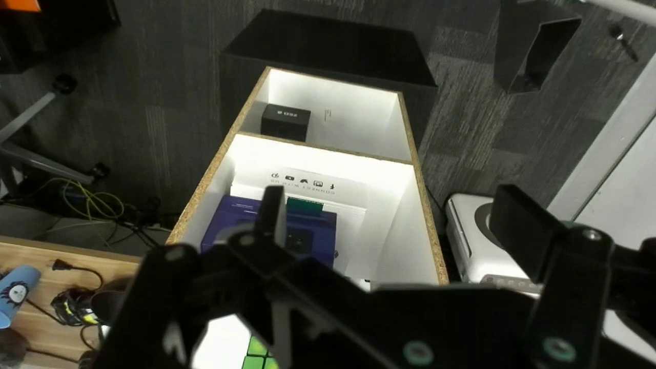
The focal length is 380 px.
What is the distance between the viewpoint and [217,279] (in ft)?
0.360

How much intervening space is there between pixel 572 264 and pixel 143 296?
0.105 metres

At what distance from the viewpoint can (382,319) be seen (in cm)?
7.2

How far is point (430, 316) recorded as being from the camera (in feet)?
0.256

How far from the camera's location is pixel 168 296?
3.38 inches

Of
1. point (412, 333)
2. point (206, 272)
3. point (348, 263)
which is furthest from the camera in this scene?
point (348, 263)

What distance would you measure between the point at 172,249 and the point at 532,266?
119 mm

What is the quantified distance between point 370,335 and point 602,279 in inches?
2.42

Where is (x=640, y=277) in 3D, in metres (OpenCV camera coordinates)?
(0.092, 0.027, 0.111)

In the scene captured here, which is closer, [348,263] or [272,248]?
[272,248]

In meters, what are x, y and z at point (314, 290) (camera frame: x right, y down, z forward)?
(-0.003, 0.023, 0.084)

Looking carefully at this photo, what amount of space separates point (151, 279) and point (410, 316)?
62 mm

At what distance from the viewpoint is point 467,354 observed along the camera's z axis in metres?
0.075

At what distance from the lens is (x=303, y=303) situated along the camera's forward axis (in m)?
0.088

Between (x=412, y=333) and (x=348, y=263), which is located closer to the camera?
(x=412, y=333)

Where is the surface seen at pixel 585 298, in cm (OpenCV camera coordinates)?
(5.6, 2.5, 8.3)

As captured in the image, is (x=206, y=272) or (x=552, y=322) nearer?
(x=552, y=322)

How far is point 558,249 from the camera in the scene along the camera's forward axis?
4.14 inches

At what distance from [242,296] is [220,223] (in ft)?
1.356

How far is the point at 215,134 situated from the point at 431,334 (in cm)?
141.3

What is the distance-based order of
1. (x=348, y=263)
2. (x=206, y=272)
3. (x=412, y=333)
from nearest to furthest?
(x=412, y=333), (x=206, y=272), (x=348, y=263)

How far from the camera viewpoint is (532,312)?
0.076 metres

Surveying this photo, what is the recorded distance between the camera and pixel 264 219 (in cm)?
12.7
